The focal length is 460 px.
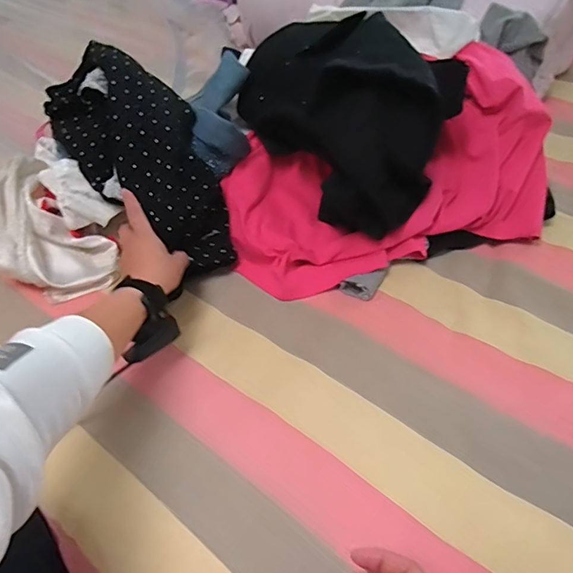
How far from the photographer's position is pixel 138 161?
0.625m

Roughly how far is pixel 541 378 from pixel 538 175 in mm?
311

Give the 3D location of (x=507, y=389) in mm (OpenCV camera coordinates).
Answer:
(261, 121, 544)

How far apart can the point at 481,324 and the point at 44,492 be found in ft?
1.796

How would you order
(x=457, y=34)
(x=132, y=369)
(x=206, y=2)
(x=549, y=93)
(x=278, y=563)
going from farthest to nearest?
(x=206, y=2), (x=549, y=93), (x=457, y=34), (x=132, y=369), (x=278, y=563)

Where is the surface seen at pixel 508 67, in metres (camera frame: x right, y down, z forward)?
(0.342, -0.339, 0.706)

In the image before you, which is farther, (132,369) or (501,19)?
(501,19)

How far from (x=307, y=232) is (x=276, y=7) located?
648 mm

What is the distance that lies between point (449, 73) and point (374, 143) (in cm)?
14.7

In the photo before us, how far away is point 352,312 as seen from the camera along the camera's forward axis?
63.9 cm

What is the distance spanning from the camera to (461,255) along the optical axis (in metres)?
0.678

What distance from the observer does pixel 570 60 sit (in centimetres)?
102.0

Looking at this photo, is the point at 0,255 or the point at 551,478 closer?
the point at 551,478

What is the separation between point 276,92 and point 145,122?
0.200 m

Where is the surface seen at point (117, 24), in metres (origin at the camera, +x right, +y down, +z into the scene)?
(-0.437, -0.677, 1.172)

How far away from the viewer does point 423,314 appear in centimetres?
62.7

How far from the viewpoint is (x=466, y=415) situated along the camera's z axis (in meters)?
0.536

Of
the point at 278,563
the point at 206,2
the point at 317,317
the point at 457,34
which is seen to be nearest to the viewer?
the point at 278,563

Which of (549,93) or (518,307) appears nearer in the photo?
(518,307)

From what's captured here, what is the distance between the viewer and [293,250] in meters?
0.663

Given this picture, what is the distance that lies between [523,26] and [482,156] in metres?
0.242

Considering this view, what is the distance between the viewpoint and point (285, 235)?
684mm

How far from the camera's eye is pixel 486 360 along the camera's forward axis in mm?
573
